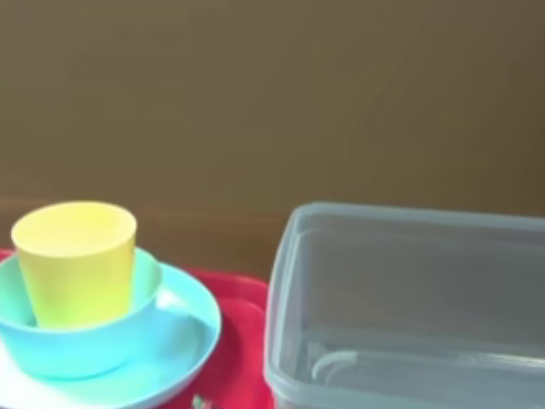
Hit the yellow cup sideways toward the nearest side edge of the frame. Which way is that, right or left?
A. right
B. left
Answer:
B.
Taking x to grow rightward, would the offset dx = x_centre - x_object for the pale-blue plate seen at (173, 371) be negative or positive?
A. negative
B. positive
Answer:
B.
